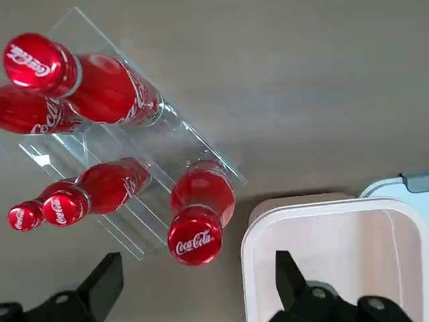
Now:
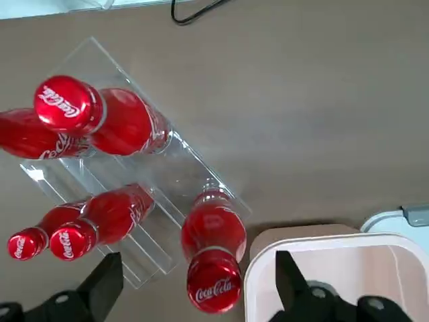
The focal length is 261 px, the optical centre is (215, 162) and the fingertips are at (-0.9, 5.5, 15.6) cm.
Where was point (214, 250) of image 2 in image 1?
[195, 207]
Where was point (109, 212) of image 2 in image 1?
[102, 181]
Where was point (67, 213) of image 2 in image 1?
[62, 185]
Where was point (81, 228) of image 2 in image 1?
[72, 195]
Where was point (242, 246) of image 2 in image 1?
[230, 209]
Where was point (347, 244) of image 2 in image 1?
[343, 209]
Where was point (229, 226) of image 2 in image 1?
[215, 188]
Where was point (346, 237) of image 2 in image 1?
[343, 203]
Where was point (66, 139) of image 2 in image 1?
[57, 113]
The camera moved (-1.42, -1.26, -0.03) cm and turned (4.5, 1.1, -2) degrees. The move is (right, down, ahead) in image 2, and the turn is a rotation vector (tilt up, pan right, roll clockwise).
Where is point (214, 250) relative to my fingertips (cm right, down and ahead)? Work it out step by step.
In image 1: (195, 207)
Lens distortion: small
With the camera's turn undone = (195, 207) rotated by (-4.5, -1.1, 2) degrees = (188, 228)
Parallax in x = 188 - 214 = -26 px
Pixels from centre = 188 - 215 = -27 px
Depth = (focal length · move right - pixels from centre · move ahead) / parallax = (261 · (-1.42) - (-27) · (-0.03)) / (-26) = (-370.62 - 0.81) / (-26) = -371.43 / (-26) = 14.3 cm
Right of the camera = (x - centre x) · depth / focal length = (214 - 215) · 14.3 / 261 = -0.1 cm
Down from the camera = (y - centre y) · depth / focal length = (250 - 162) · 14.3 / 261 = 4.8 cm
Offset = (right, down, depth) - fingertips = (-0.1, 4.8, 14.3) - (-0.9, 5.5, 15.6) = (0.8, -0.7, -1.3) cm
If I closed now, would that point be between the fingertips? yes
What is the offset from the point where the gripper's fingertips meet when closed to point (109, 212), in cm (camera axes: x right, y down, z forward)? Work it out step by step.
In image 1: (102, 181)
Lens distortion: small
With the camera's turn undone = (102, 181) rotated by (-4.5, -1.1, 2) degrees = (94, 198)
Parallax in x = 94 - 109 = -15 px
Pixels from centre = 94 - 215 = -121 px
Depth = (focal length · move right - pixels from centre · move ahead) / parallax = (261 · (-1.42) - (-121) · (-0.03)) / (-15) = (-370.62 - 3.63) / (-15) = -374.25 / (-15) = 24.9 cm
Right of the camera = (x - centre x) · depth / focal length = (109 - 215) · 24.9 / 261 = -10.1 cm
Down from the camera = (y - centre y) · depth / focal length = (212 - 162) · 24.9 / 261 = 4.8 cm
Offset = (right, down, depth) - fingertips = (-10.1, 4.8, 24.9) - (-0.9, 5.5, 15.6) = (-9.2, -0.7, 9.3) cm
If I closed now, would that point be between the fingertips? no
